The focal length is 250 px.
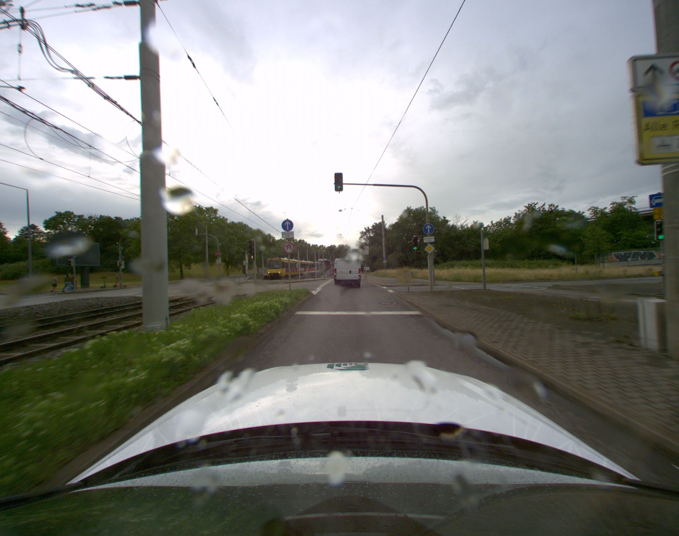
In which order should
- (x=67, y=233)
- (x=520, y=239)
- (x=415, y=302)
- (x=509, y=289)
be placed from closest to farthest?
(x=415, y=302) < (x=509, y=289) < (x=520, y=239) < (x=67, y=233)

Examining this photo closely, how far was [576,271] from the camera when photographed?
879 inches

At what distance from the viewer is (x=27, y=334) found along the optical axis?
22.4 ft

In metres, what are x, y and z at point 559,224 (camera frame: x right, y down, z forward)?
(31.10, -6.01, 36.68)

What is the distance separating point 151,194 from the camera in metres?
5.43

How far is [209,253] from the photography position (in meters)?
28.6

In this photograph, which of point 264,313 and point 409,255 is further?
point 409,255

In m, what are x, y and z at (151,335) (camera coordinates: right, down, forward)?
(-3.33, 1.17, 4.38)

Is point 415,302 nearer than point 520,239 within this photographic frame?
Yes

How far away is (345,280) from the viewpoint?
1842 centimetres

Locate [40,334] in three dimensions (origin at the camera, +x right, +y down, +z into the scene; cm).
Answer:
(-768, 170, 643)

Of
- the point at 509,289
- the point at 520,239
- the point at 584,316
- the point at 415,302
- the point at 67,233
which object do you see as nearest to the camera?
the point at 584,316

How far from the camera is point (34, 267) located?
164 ft

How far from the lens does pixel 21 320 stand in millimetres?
8661

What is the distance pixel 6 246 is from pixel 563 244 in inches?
5523

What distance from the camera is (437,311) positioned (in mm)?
7721

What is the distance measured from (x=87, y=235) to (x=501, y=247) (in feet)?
266

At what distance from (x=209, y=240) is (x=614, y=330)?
31353 mm

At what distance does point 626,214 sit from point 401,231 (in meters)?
37.1

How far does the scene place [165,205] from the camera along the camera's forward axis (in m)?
5.59

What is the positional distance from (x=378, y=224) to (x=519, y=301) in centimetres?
5821

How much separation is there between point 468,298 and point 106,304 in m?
17.2
